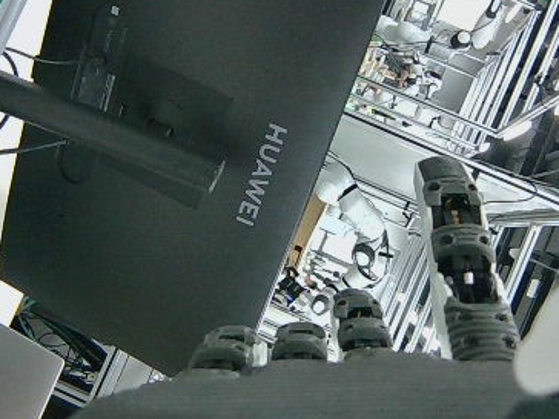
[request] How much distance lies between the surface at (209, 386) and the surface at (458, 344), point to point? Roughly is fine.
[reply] 9 cm
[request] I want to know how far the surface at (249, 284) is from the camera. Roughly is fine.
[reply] 72 cm
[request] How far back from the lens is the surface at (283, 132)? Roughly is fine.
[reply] 67 cm
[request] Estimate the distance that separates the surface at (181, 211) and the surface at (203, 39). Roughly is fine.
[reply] 17 cm
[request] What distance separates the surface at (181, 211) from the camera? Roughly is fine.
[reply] 72 cm
